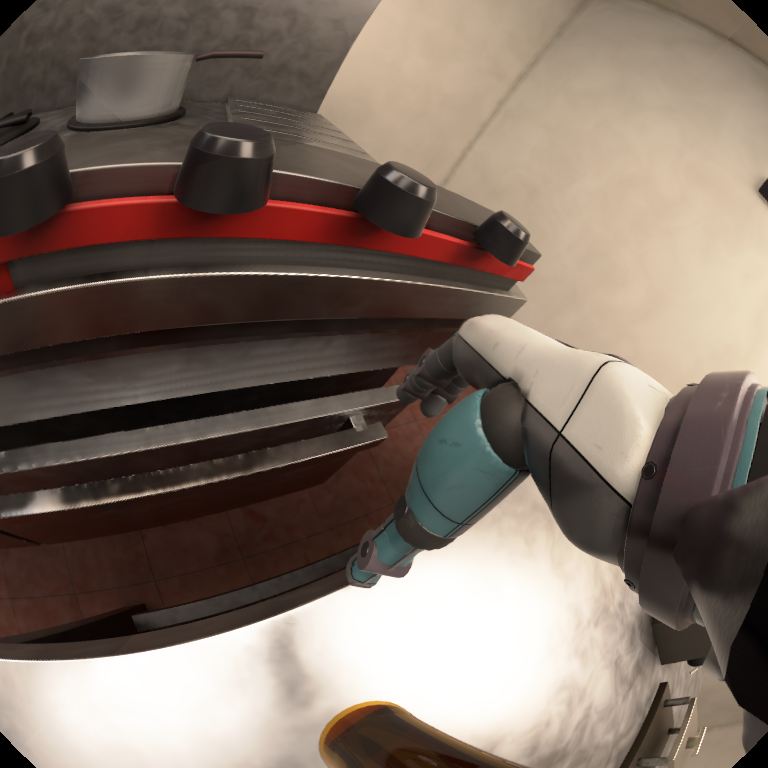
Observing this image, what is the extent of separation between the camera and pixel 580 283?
1.551m

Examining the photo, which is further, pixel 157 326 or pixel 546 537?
pixel 546 537

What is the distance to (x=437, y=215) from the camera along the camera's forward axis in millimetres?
220

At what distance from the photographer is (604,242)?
1368mm

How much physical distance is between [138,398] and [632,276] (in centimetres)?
203.4

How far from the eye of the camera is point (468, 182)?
79.73 inches

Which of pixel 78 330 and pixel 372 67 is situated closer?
pixel 78 330

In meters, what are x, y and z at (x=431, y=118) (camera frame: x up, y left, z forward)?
(1.862, -0.333, 1.616)

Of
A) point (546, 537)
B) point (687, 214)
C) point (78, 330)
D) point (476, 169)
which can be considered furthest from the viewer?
point (476, 169)

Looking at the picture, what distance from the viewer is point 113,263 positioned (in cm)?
12.8

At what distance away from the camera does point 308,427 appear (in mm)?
447

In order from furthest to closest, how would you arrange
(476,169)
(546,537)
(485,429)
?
(476,169) → (546,537) → (485,429)

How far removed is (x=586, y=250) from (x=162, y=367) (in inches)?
79.96

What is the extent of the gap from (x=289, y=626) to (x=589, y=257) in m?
2.046

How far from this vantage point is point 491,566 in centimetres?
22.6

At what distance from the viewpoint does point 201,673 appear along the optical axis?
3.87 inches

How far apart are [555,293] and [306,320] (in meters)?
1.899

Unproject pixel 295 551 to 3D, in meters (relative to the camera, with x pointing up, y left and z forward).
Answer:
(-0.544, 0.287, 0.886)

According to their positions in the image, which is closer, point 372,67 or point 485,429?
point 485,429

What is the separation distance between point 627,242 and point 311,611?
2025 mm

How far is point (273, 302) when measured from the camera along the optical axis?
0.218m

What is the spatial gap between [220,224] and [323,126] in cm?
80.3

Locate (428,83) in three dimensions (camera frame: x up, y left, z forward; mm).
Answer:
(1957, -290, 1347)
